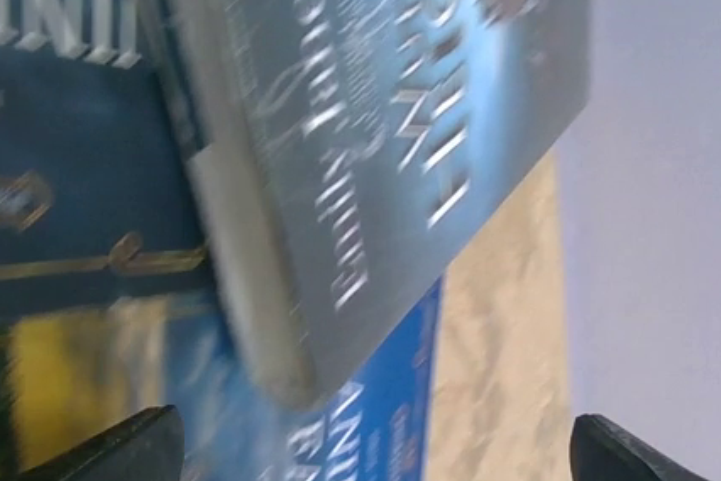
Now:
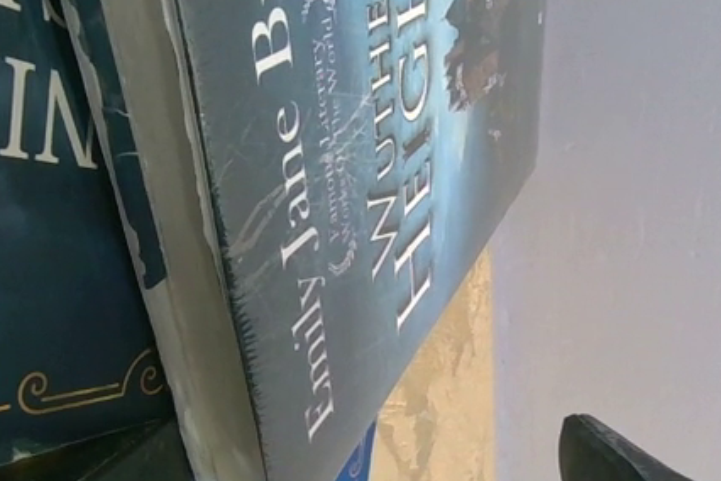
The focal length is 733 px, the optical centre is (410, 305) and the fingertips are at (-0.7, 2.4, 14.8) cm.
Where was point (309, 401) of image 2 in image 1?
[335, 274]
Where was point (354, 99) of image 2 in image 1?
out of view
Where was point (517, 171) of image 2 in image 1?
[567, 101]
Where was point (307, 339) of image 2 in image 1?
[331, 213]
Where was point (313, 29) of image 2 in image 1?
out of view
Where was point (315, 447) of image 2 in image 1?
[344, 319]
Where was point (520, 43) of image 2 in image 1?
out of view
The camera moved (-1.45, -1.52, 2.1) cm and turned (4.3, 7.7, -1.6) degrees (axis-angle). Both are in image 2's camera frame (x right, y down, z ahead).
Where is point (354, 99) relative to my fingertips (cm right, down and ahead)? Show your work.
Match in image 1: out of view, so can't triangulate
Estimated depth ≈ 14.9 cm
Right of the camera = (x - centre x) · depth / focal length = (354 - 410) · 14.9 / 733 = -1.1 cm
Down from the camera = (y - centre y) · depth / focal length = (99 - 305) · 14.9 / 733 = -4.2 cm
Offset = (right, down, depth) - fingertips = (-1.1, -4.2, 14.9) - (-0.7, 2.4, 14.8) = (-0.4, -6.6, 0.1) cm
Would closing now pinch that exact spot? no
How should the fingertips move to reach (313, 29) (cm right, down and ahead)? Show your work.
Match in image 1: out of view, so can't triangulate
Estimated depth ≈ 13.1 cm
Right of the camera = (x - centre x) · depth / focal length = (313 - 410) · 13.1 / 733 = -1.7 cm
Down from the camera = (y - centre y) · depth / focal length = (29 - 305) · 13.1 / 733 = -4.9 cm
Offset = (right, down, depth) - fingertips = (-1.7, -4.9, 13.1) - (-0.7, 2.4, 14.8) = (-1.0, -7.3, -1.7) cm
Would closing now pinch that exact spot? no
